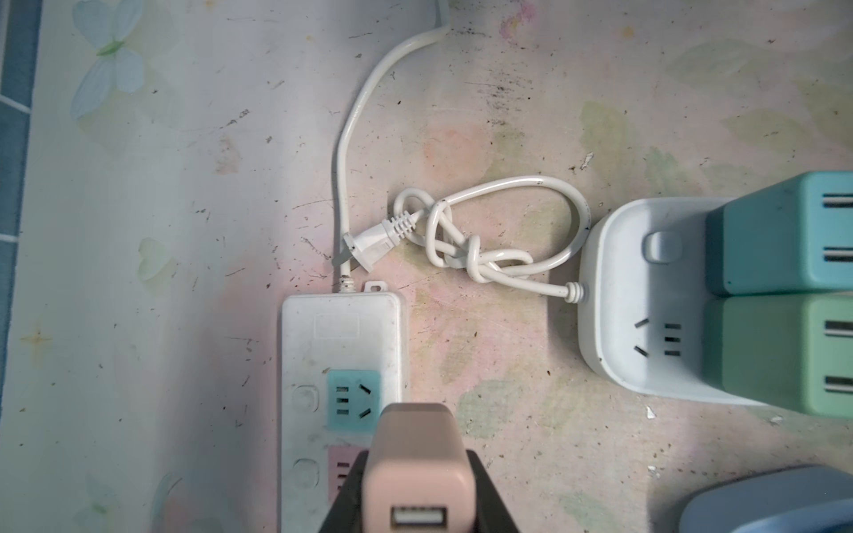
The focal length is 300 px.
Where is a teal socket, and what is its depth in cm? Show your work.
Pixel: (353, 396)
Opposite edges: (327, 402), (380, 402)
Apparent size = 380 - 327 = 53 px
Physical size: about 3.3 cm
Depth = focal length * physical size / apparent size = 300 * 3.3 / 53 = 18.7 cm
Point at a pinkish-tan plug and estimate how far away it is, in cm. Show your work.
Pixel: (418, 456)
Opposite edges: (364, 467), (472, 467)
Apparent size = 472 - 364 = 108 px
Physical size: about 2.5 cm
Depth = focal length * physical size / apparent size = 300 * 2.5 / 108 = 6.9 cm
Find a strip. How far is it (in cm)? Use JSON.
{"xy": [341, 332], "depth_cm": 18.3}
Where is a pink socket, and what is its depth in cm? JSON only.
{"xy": [339, 465], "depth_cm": 17.8}
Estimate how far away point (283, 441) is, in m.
0.187
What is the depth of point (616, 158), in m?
0.191
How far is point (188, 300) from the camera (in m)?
0.239
